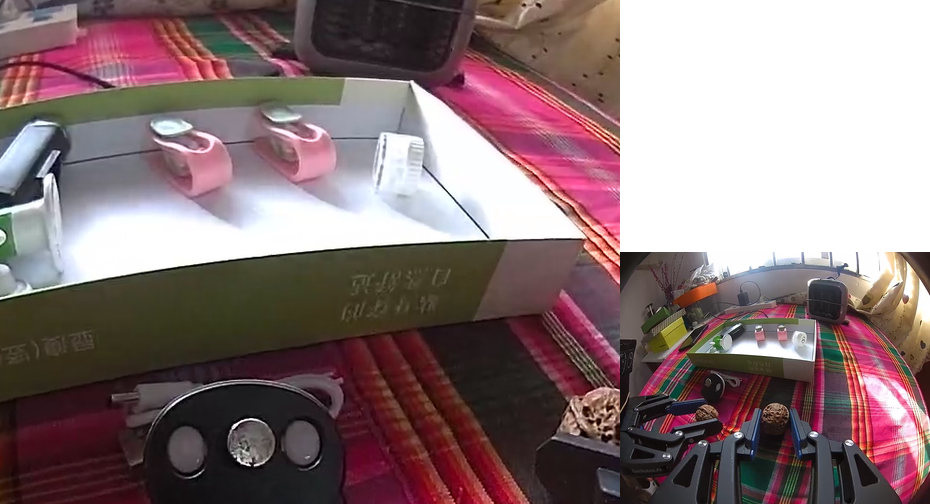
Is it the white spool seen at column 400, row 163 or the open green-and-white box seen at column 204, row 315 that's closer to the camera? the open green-and-white box
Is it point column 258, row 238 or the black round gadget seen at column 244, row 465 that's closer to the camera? the black round gadget seen at column 244, row 465
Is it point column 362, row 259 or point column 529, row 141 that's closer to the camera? point column 362, row 259
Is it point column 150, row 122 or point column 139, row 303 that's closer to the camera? point column 139, row 303
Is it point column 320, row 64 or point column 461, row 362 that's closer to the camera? point column 461, row 362
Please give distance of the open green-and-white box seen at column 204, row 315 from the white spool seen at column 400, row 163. approx. 123 millimeters
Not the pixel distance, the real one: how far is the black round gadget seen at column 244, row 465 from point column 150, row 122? approx. 192 millimeters
